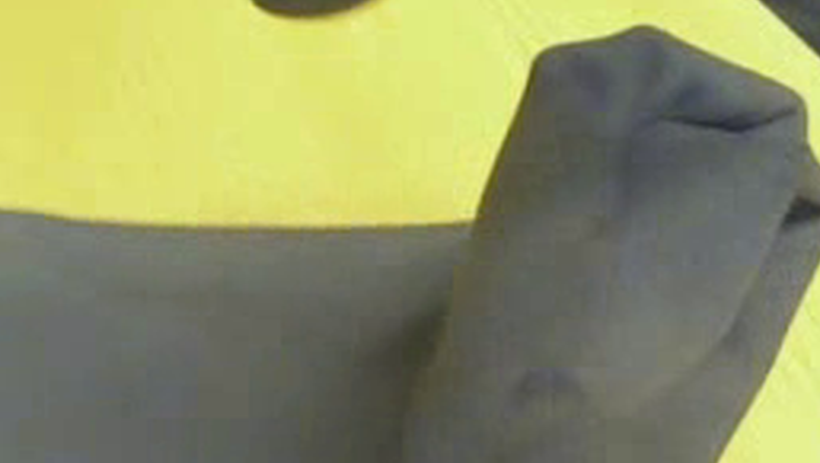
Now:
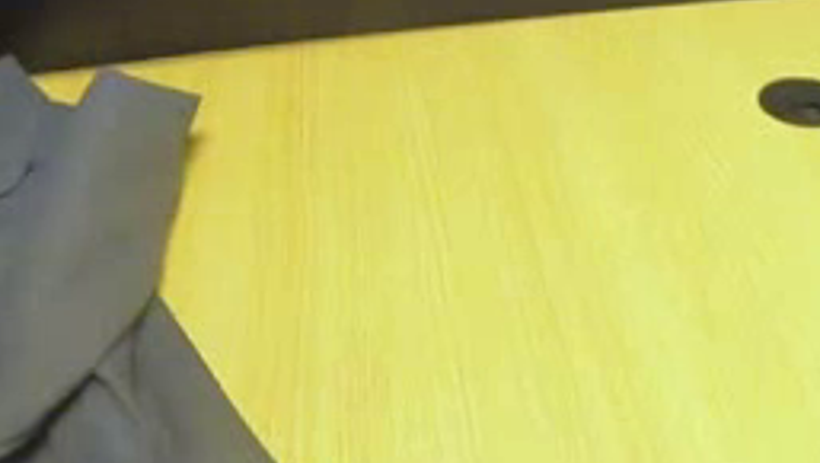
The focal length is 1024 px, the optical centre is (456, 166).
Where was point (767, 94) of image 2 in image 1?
out of view
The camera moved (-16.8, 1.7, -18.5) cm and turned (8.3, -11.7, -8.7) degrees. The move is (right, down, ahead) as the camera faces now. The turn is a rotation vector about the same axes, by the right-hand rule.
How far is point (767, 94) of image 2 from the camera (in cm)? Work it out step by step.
Same point in image 1: out of view, so can't triangulate
Depth by eye ≈ 55.8 cm
